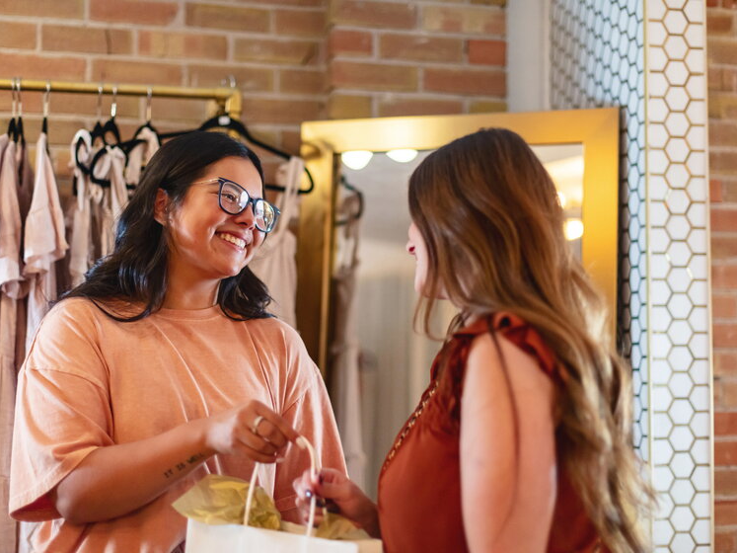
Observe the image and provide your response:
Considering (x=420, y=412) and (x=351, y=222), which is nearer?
(x=420, y=412)

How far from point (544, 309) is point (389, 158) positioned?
1.34 m

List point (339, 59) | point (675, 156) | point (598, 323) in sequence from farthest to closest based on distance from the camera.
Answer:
point (339, 59) > point (675, 156) > point (598, 323)

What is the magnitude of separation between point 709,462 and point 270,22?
5.82 ft

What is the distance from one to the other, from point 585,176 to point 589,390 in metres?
1.26

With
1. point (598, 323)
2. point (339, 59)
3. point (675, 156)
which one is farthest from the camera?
point (339, 59)

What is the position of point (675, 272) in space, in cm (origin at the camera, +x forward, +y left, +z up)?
(206, -73, 1)

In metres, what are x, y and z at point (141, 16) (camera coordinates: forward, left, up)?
(2.61, 0.68, 0.78)

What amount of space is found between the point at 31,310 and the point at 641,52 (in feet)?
5.21

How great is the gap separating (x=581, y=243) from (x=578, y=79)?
0.59 m

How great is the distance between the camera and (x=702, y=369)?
2.05 metres

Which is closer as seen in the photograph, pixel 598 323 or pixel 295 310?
pixel 598 323

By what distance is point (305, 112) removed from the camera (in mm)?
2692

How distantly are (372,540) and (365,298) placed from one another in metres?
1.24

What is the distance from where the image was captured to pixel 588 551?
3.72ft

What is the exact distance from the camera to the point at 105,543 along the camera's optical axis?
1.41m

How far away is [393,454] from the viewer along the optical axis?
1.23 meters

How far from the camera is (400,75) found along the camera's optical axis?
8.49 ft

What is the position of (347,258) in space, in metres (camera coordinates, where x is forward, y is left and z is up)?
(2.39, 0.06, 0.05)

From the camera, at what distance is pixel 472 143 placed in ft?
3.87

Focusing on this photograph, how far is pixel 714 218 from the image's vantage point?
91.7 inches

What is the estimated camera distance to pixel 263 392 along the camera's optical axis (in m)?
1.58

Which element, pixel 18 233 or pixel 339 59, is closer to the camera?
pixel 18 233
